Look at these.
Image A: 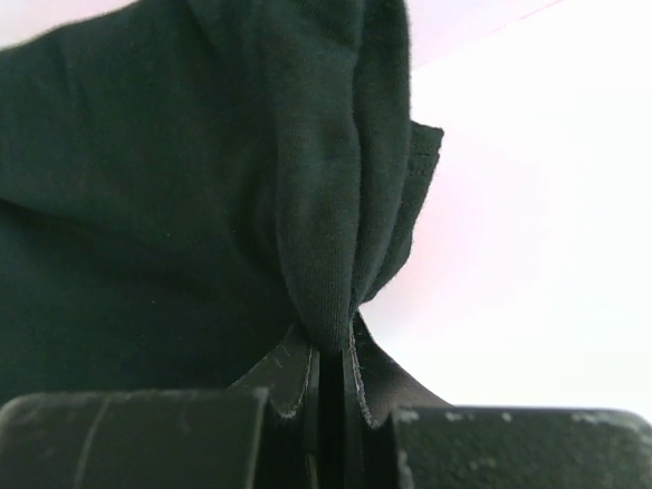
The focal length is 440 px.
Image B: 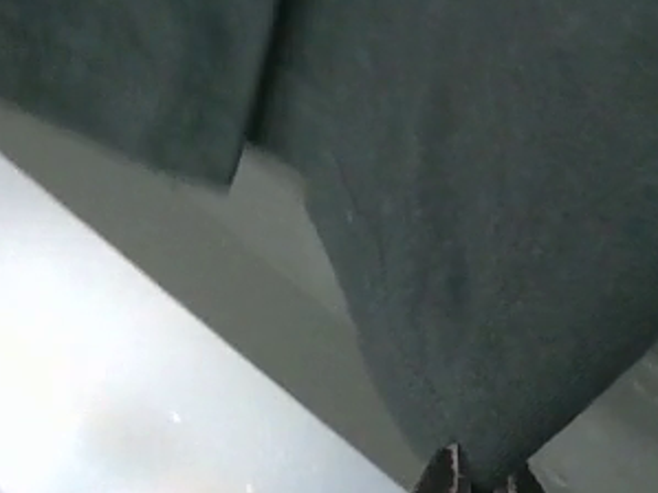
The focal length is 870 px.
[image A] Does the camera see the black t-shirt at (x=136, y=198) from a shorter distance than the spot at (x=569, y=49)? Yes.
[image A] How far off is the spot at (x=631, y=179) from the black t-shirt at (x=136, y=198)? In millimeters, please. 359 mm.
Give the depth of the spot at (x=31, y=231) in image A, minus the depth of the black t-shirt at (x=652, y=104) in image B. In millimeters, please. 38 mm.
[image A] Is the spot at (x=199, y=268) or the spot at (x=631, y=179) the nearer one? The spot at (x=199, y=268).
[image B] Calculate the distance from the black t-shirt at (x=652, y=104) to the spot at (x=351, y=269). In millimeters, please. 101 mm.
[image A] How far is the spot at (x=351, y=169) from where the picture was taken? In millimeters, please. 115 mm.
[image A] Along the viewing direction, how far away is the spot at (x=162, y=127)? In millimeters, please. 168 mm.
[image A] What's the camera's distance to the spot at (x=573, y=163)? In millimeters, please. 366 mm.
